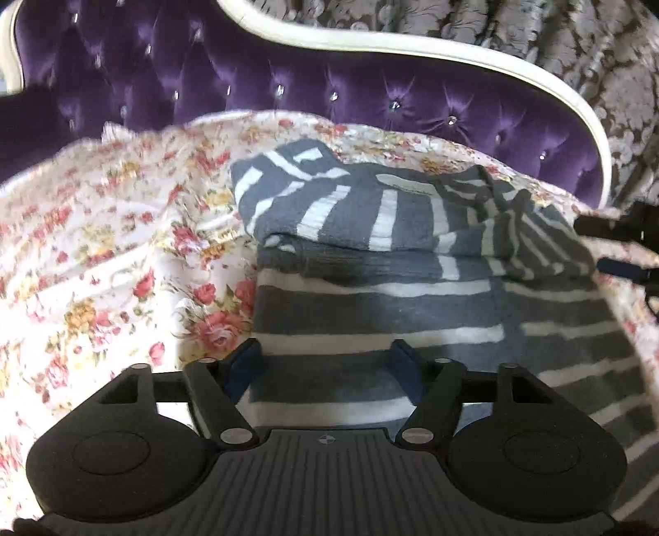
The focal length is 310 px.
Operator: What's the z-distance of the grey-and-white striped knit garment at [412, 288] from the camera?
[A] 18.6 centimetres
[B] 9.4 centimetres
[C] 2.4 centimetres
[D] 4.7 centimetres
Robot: [A] 18.6 centimetres
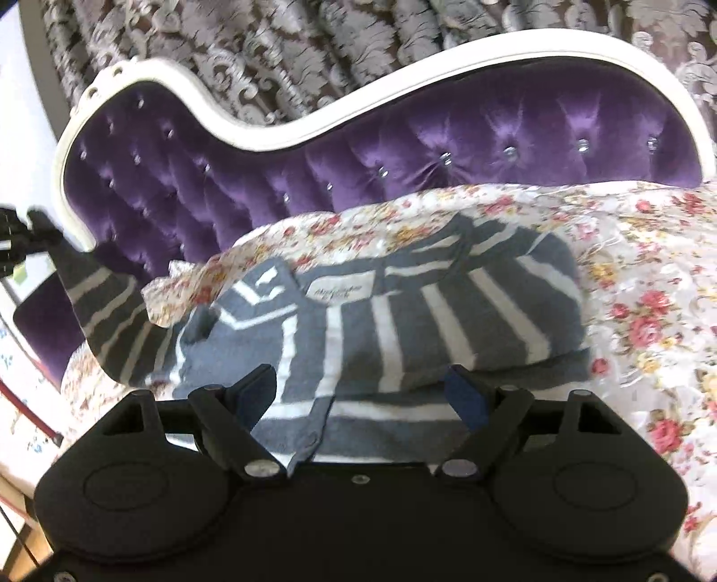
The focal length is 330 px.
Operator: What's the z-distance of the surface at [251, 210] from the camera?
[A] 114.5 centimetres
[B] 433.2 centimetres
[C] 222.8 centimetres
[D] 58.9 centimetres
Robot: [D] 58.9 centimetres
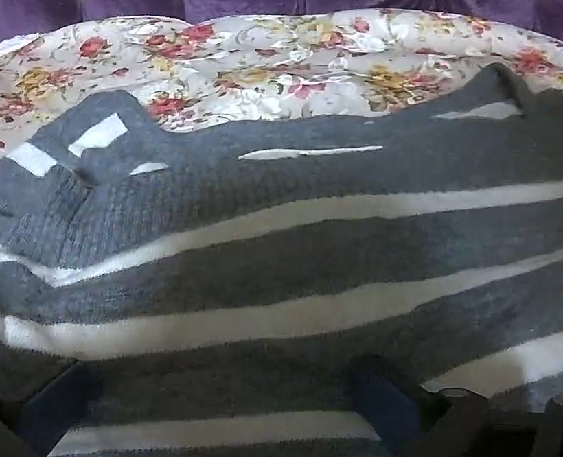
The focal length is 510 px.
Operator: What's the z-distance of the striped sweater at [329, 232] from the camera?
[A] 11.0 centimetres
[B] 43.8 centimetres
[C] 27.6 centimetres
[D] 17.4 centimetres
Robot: [D] 17.4 centimetres
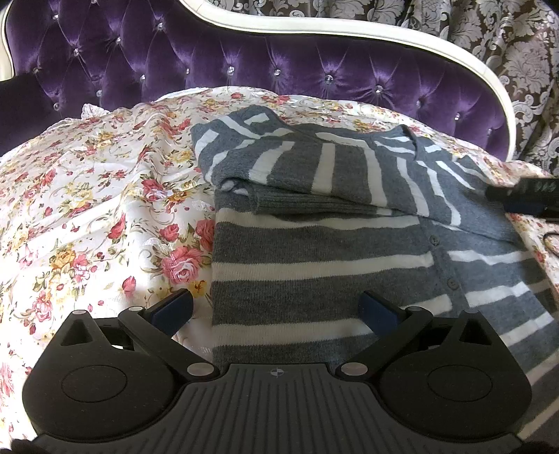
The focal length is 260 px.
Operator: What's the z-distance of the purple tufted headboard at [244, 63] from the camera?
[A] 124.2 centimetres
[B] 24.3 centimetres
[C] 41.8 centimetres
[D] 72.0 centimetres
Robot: [C] 41.8 centimetres
